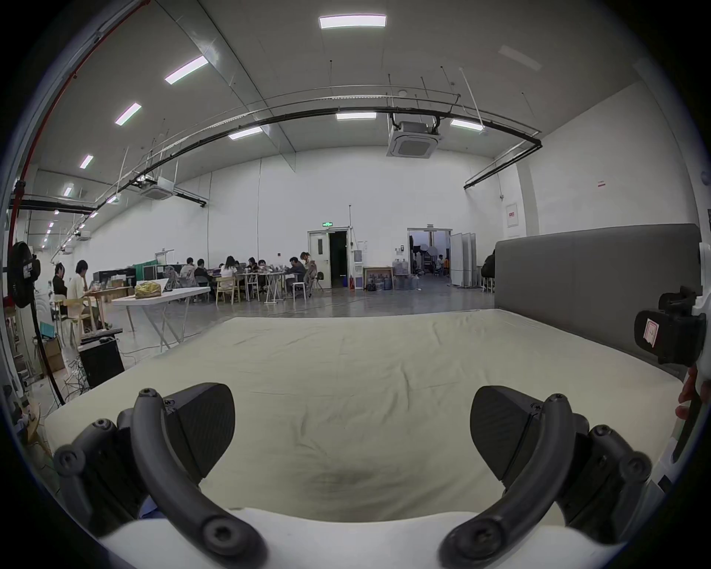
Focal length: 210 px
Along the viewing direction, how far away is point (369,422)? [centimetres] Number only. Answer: 40.4
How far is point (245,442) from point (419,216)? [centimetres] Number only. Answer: 799.1
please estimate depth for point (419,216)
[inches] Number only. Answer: 287.5
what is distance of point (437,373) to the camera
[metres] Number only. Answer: 0.591
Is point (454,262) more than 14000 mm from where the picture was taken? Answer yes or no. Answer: No
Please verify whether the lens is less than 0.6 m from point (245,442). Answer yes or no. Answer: Yes
